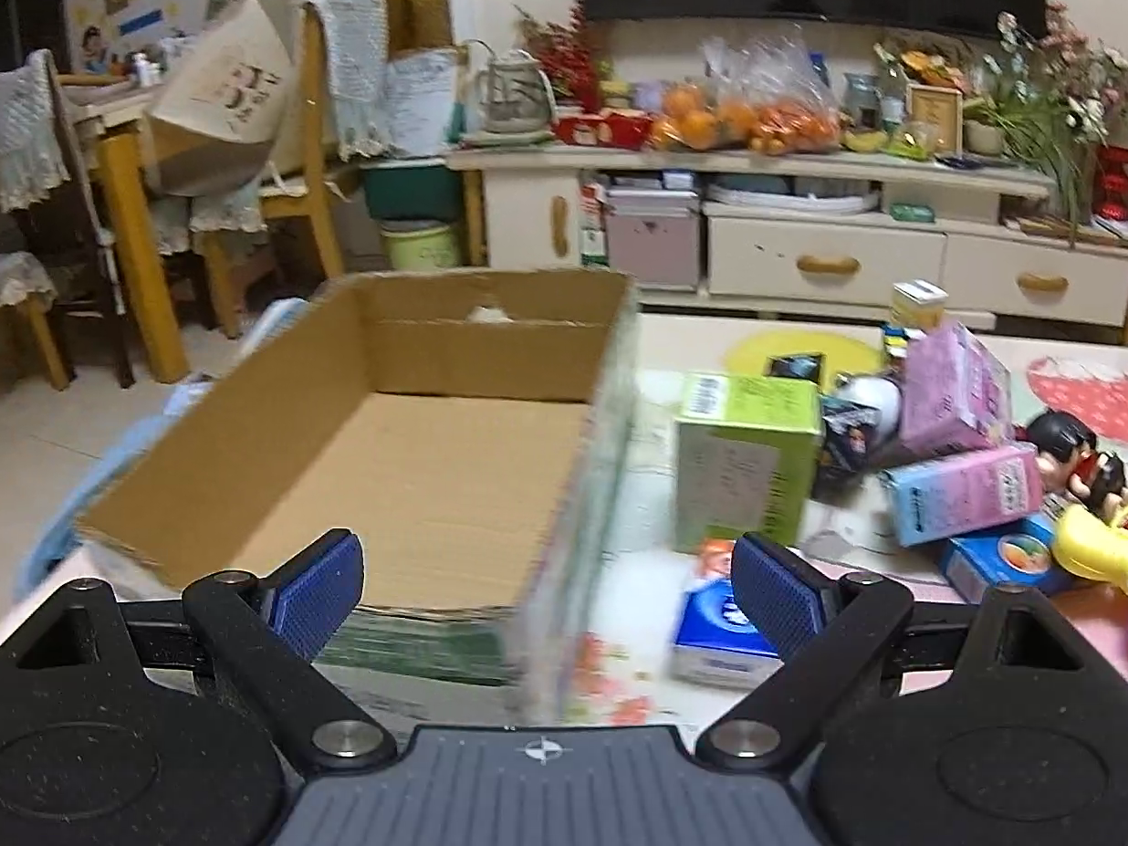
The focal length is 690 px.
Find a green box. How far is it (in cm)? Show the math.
Position in the image: (747, 430)
Opposite edges: (676, 461), (816, 464)
Span in the image = sqrt((816 - 676)^2 + (464 - 461)^2) = 140 px
Actual span: about 6.6 cm
Depth = focal length * actual span / span in the image = 690 * 6.6 / 140 = 32.5 cm
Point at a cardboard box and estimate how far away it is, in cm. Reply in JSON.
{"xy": [488, 574], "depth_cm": 35.2}
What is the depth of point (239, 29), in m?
1.27
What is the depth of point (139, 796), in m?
0.05
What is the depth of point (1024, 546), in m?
0.27
